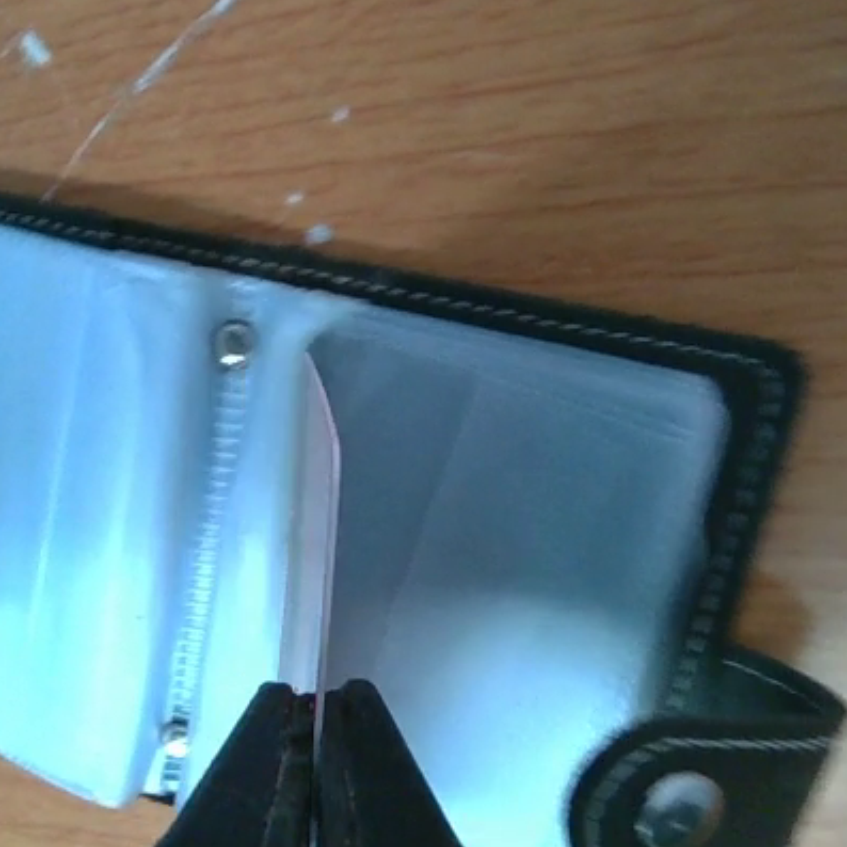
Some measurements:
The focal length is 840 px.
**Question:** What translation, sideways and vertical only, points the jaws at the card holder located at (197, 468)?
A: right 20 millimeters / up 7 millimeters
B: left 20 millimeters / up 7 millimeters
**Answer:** B

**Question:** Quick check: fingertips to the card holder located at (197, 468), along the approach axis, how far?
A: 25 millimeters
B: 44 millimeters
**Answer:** B

